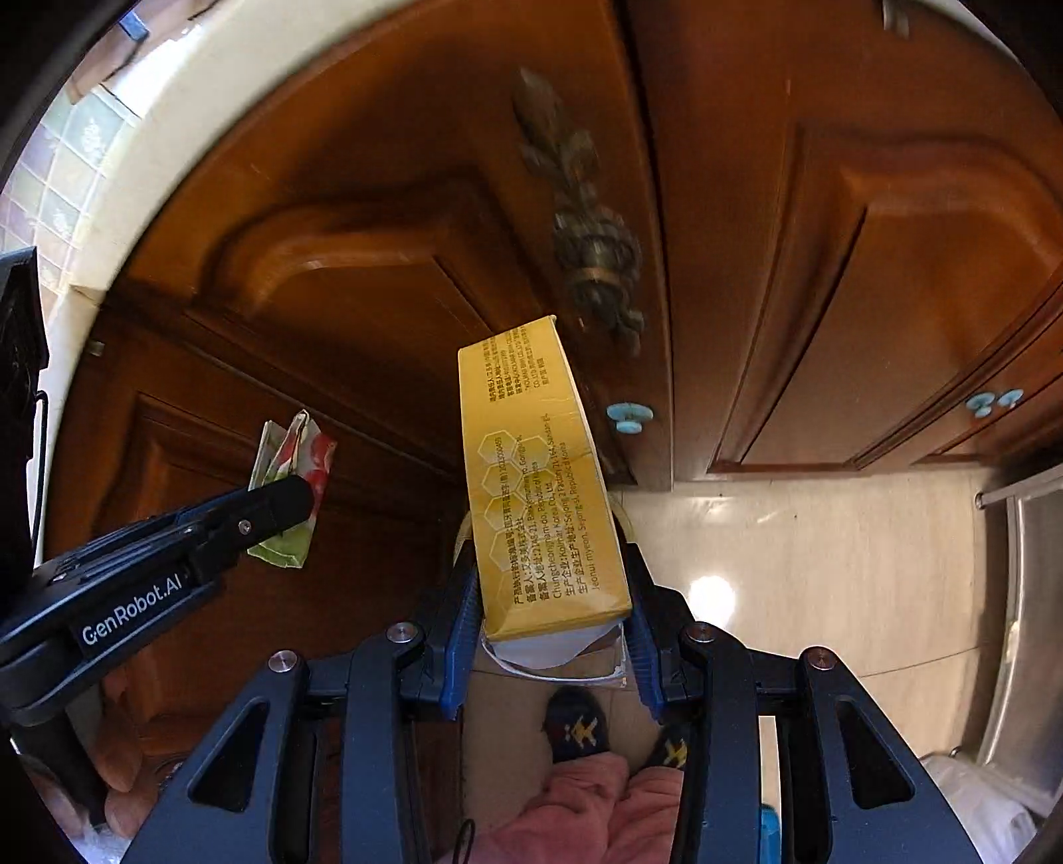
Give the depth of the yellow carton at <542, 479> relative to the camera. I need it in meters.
Approx. 0.121 meters

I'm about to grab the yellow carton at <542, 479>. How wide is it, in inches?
Approx. 1.6 inches

